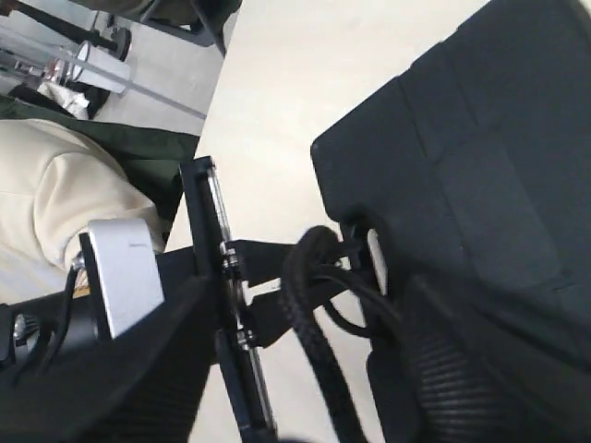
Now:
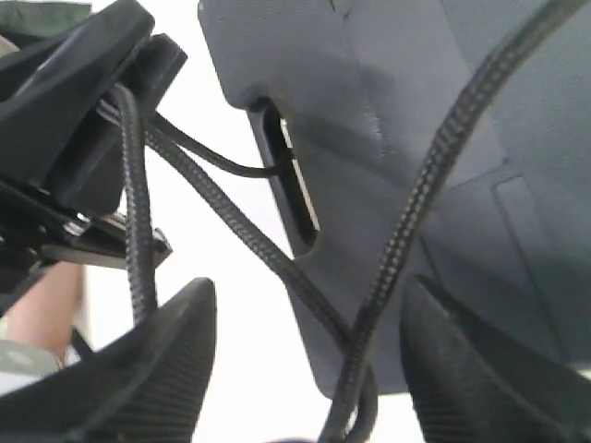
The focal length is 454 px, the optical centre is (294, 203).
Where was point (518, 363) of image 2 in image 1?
on the gripper
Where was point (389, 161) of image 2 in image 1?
[468, 269]
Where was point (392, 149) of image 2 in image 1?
[471, 260]
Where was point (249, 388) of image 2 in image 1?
out of view
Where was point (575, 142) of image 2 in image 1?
out of view
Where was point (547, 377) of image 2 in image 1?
on the gripper
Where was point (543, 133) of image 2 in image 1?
[590, 255]
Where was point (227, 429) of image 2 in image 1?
out of view
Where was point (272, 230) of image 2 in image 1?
hidden
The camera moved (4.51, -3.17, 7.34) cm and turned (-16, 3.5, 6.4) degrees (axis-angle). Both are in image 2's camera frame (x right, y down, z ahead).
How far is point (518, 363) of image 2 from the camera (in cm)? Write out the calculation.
Match in image 1: it moves with the camera, so can't triangulate
Estimated depth ≈ 7.9 cm
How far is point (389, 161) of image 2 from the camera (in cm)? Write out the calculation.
Match in image 1: (468, 269)
Lens distortion: small
With the camera's turn undone = (468, 269) rotated by (16, -3.5, -6.4) degrees = (437, 124)
Disparity in x = 437 - 389 = 48 px
Pixels from centre = 437 - 294 = 143 px
Depth = (focal length * move right - pixels from centre * move ahead) / disparity = (454 * 4.51 - 143 * 7.34) / 48 = (2047.54 - 1049.62) / 48 = 997.92 / 48 = 20.8 cm
